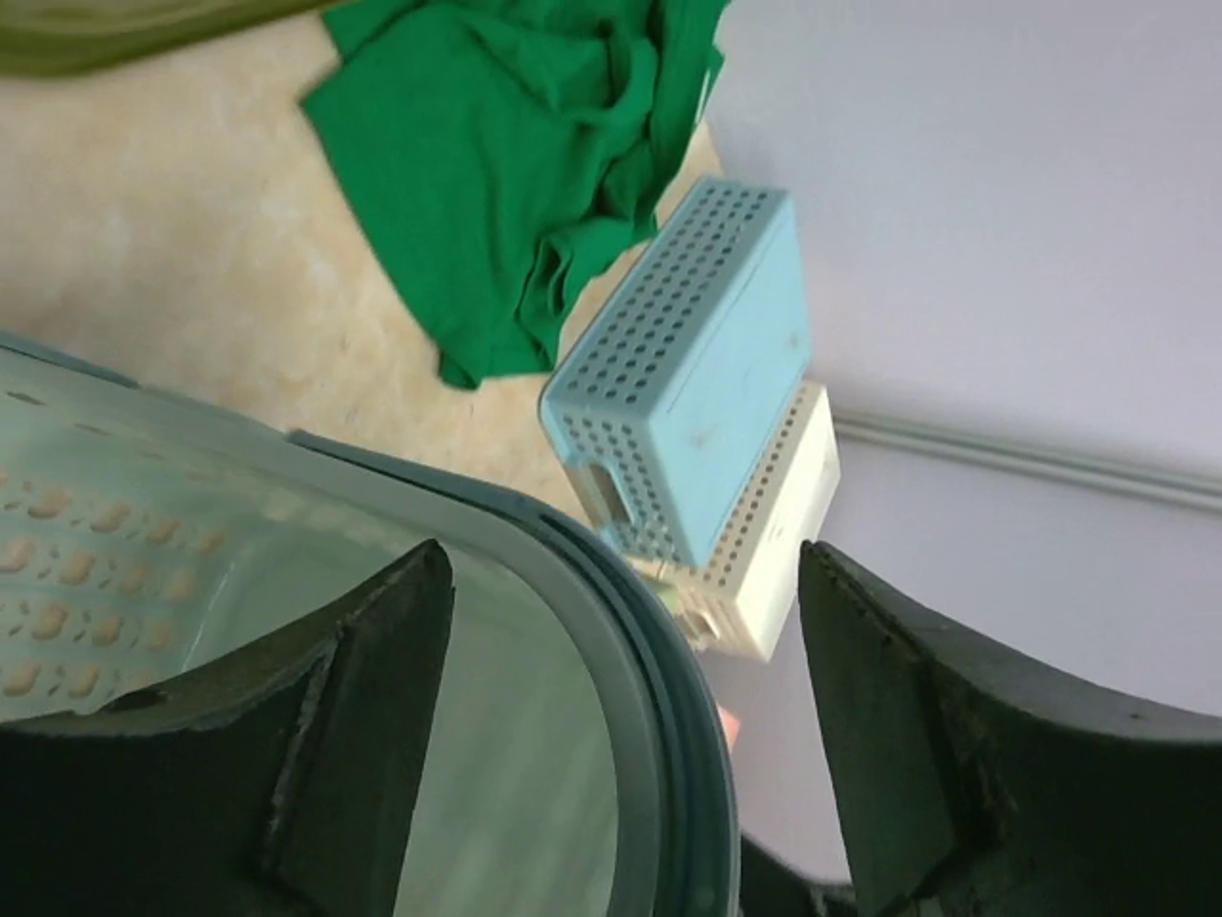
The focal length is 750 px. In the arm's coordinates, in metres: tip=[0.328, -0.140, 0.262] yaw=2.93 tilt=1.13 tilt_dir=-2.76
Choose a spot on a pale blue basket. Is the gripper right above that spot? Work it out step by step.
Pale blue basket: pixel (663, 405)
Spot straight below the gripper: (40, 400)
Offset right in the picture ≈ 0.310 m
Offset up in the picture ≈ -0.066 m
Picture right, in the arm's axes = (cos(yaw), sin(yaw)) = (cos(2.93), sin(2.93)) = (-0.978, 0.210)
Picture up, in the arm's axes = (-sin(yaw), cos(yaw)) = (-0.210, -0.978)
Move = offset right * picture right + offset up * picture up = 0.310 * (-0.978, 0.210) + (-0.066) * (-0.210, -0.978) = (-0.289, 0.130) m
New position = tip + move = (0.328, -0.140) + (-0.289, 0.130) = (0.039, -0.010) m
Length of the move = sqrt((-0.289)^2 + 0.130^2) = 0.317 m
Lined up (within 0.02 m)? 0.317 >= 0.02, so no
